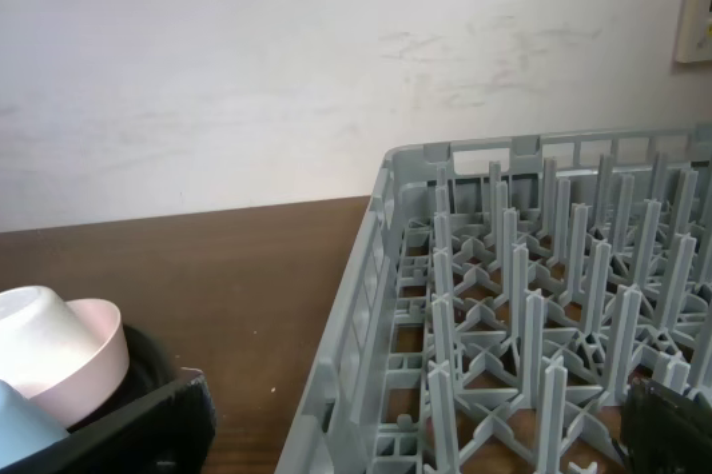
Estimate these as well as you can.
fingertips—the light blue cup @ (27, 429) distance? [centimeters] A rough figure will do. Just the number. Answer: 26
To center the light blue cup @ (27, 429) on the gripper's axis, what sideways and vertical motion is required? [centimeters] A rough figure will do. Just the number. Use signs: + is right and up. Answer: (-21, -12)
